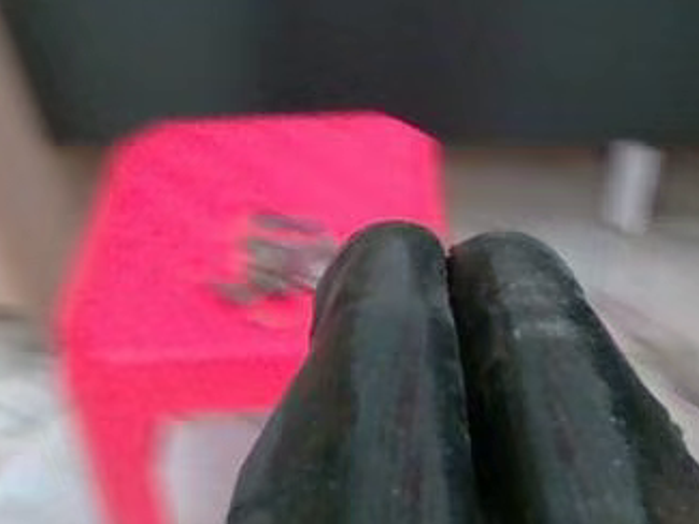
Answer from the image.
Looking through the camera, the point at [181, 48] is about 987mm away.
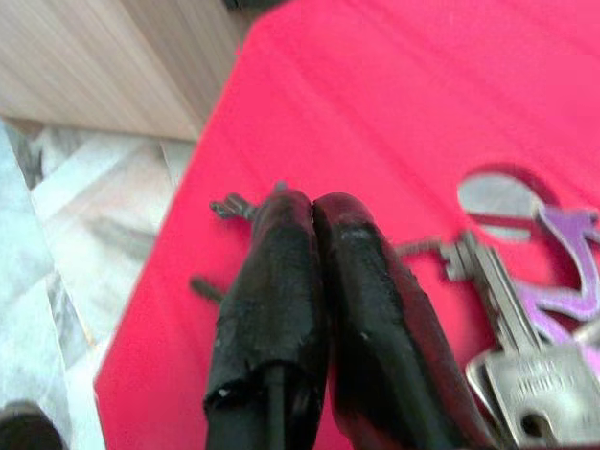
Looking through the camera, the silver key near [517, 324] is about 100mm away.
